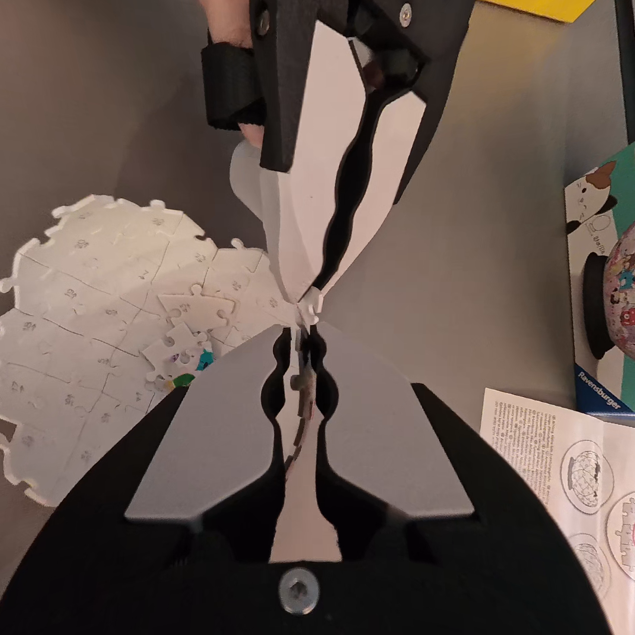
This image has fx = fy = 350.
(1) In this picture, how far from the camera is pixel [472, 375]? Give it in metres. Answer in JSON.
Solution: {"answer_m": 0.251}
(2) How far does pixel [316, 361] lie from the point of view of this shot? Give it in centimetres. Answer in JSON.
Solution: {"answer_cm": 12.5}
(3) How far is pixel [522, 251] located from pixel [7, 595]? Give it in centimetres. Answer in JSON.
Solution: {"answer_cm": 33.6}
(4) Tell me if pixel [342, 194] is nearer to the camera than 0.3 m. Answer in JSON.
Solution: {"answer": true}
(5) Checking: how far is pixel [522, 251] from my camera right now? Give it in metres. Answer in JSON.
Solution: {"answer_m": 0.292}
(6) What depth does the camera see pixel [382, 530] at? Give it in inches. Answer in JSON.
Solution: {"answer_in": 2.3}
